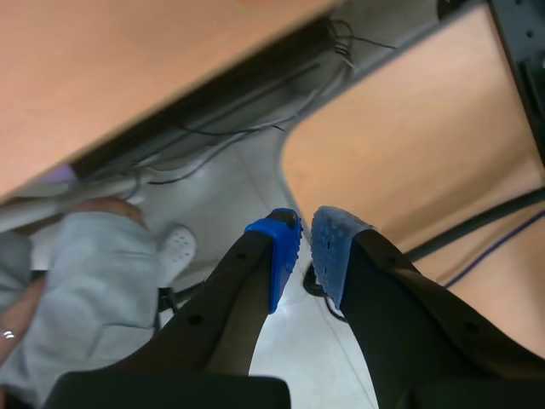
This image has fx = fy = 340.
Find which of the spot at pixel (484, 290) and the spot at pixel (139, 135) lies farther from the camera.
spot at pixel (139, 135)
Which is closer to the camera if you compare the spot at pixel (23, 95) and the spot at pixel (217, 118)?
spot at pixel (23, 95)
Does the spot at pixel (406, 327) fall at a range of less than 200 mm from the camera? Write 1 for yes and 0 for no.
1
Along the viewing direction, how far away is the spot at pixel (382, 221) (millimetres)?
347
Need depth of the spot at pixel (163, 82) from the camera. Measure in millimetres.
347
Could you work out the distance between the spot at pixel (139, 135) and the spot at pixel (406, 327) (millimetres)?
517
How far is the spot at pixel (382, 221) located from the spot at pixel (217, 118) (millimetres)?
350
